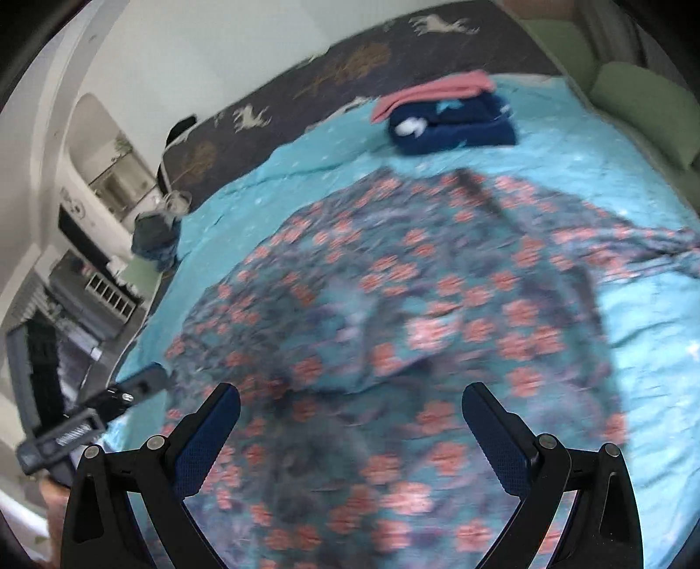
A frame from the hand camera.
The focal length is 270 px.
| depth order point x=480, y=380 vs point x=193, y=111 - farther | point x=193, y=111 |
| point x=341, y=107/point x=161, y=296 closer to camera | point x=341, y=107 |
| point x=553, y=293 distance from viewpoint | 14 centimeters |
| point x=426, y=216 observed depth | 24 centimeters |
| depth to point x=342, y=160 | 68 centimeters |
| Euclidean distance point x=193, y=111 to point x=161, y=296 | 108 centimeters |
